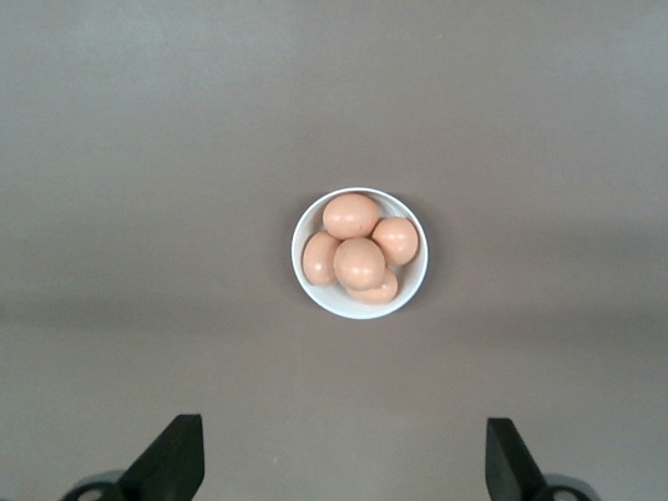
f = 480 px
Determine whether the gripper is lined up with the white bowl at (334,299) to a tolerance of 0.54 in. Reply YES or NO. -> NO
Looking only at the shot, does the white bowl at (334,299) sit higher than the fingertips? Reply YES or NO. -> YES.
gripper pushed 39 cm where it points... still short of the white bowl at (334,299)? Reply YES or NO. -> NO
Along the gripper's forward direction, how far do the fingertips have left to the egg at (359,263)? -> 0.236 m ahead.
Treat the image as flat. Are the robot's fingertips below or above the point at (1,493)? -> In the image, the robot's fingertips are above the point at (1,493).
